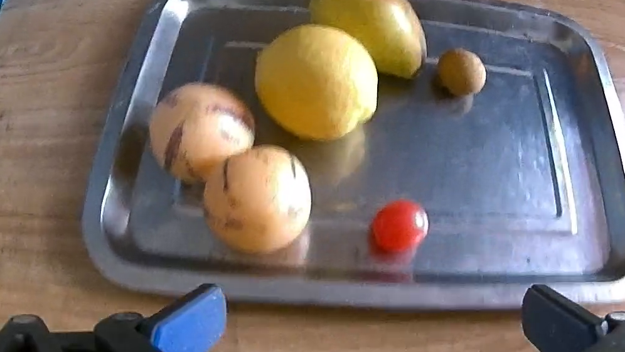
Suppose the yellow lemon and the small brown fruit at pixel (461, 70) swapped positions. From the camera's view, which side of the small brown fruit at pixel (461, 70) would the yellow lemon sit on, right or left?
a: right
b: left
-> a
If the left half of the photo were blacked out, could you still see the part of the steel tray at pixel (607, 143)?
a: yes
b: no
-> a
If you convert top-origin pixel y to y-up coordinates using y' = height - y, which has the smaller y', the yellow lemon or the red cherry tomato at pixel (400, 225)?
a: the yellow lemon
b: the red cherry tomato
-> b
